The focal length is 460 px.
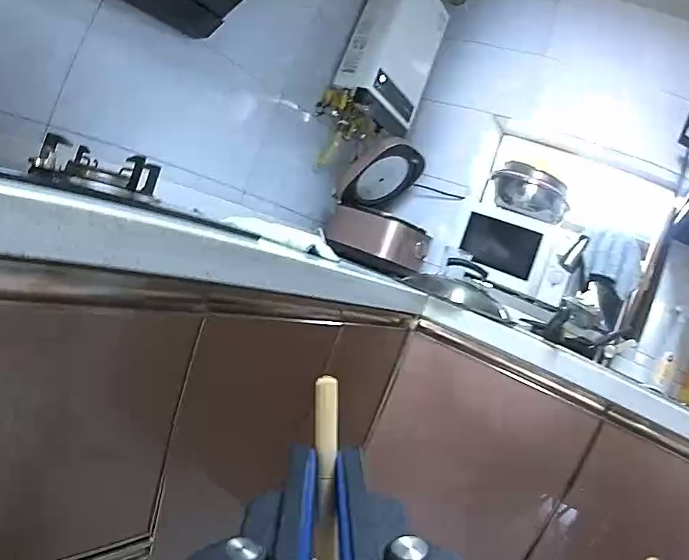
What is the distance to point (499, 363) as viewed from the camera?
0.875 meters

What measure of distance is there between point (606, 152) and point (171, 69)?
4.354 feet

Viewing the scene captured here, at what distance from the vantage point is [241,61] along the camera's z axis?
1.044 metres

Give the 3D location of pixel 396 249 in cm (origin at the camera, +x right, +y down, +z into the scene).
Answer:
(15.2, -9.0, 134.4)

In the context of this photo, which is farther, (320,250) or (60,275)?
(320,250)

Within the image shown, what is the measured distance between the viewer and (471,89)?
155.4cm

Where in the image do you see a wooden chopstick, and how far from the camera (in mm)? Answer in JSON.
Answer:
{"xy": [326, 426], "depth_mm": 121}

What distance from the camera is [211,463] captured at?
545 mm

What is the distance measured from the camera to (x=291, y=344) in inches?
24.01

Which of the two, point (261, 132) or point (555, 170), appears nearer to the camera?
point (261, 132)

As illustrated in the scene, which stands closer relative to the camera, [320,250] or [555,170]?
[320,250]

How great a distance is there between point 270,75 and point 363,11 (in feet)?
1.474

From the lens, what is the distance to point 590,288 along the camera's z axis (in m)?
1.201

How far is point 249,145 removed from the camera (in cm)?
117.1

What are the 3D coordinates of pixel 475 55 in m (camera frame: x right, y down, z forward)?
(0.495, -0.867, 1.557)

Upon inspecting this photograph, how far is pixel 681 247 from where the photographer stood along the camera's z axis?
1.154 meters

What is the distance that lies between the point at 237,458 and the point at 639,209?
1.454m

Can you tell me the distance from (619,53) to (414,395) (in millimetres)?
1428
